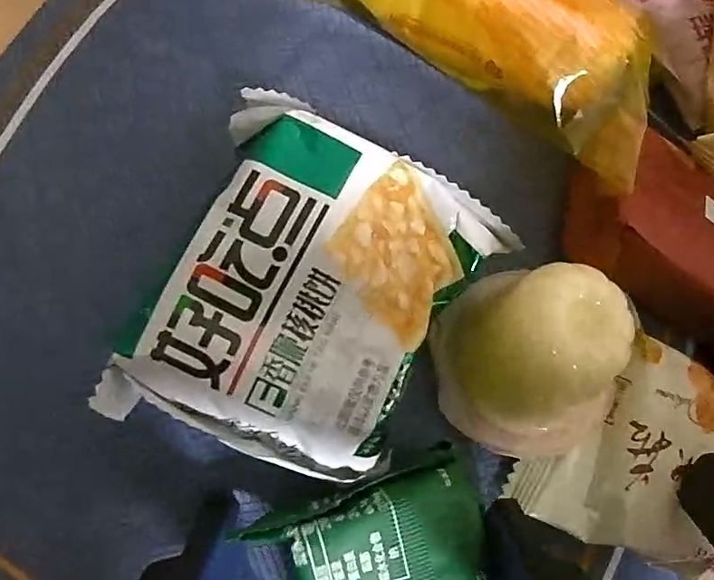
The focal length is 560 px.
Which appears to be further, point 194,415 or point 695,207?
point 695,207

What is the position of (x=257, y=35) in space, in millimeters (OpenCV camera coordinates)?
(-24, -64, 127)

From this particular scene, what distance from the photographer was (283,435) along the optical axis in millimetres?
83

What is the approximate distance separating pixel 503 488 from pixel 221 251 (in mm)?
79

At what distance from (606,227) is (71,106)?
12.7 centimetres

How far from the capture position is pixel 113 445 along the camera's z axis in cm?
10.0

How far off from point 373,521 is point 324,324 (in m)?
0.038

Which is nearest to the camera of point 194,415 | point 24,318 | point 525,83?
point 194,415

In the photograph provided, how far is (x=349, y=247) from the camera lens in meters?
0.091

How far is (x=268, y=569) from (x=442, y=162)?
0.324 ft

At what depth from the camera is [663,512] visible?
4.30 inches

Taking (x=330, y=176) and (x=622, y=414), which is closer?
(x=330, y=176)

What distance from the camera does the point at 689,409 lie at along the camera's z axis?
4.47 inches

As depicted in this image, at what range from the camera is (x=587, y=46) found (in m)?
0.113

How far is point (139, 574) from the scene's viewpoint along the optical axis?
0.095 meters

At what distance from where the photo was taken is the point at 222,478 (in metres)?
0.103

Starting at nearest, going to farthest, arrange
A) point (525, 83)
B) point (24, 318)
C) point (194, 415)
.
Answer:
point (194, 415), point (24, 318), point (525, 83)

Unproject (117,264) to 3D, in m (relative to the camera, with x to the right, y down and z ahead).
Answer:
(-0.049, -0.006, 0.108)

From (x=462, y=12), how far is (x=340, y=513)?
0.111 meters

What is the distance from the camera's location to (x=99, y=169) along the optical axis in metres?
0.111

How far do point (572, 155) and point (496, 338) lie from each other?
0.202 feet

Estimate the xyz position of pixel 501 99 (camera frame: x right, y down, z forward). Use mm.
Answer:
(37, -51, 136)

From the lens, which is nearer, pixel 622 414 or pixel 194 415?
pixel 194 415
